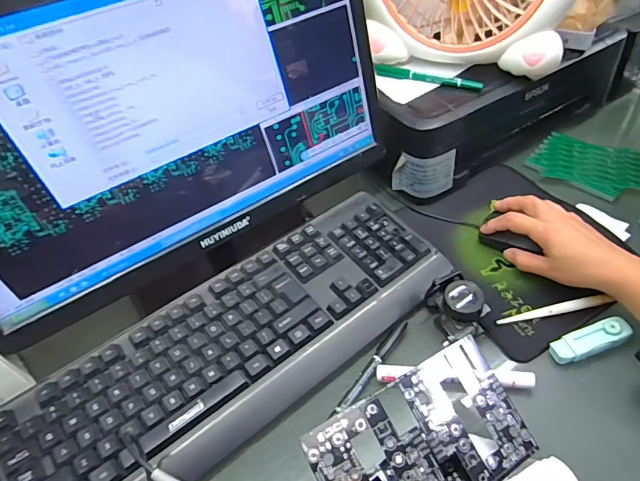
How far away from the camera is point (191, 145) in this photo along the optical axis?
0.441m

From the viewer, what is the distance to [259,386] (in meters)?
0.420

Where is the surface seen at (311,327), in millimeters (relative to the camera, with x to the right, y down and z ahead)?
(-6, 85, 449)

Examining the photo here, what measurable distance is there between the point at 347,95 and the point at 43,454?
0.432m

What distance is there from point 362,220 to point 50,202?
29.7 cm

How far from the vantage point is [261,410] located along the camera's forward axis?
41.6 centimetres

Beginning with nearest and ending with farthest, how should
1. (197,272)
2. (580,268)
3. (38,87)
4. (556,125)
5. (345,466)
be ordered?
(345,466), (38,87), (580,268), (197,272), (556,125)

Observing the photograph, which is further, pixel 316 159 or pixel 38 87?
pixel 316 159

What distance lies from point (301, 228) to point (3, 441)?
1.058 ft

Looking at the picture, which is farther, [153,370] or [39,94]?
[153,370]

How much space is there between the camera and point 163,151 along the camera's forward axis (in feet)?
1.415

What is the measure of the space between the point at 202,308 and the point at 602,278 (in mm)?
391

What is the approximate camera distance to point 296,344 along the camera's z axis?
44.0cm

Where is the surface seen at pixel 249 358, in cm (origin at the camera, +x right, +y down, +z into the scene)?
(-6.3, 10.9, 43.1)

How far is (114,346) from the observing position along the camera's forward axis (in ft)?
1.484

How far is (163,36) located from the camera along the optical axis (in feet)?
1.278

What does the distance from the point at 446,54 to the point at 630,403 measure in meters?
0.433

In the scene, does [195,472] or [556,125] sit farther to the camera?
[556,125]

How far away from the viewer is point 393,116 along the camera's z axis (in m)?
0.533

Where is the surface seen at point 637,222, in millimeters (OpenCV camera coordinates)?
(386, -22, 512)

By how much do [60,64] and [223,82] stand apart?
0.122m

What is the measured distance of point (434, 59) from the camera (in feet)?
1.869

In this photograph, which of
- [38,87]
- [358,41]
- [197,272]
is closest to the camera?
[38,87]
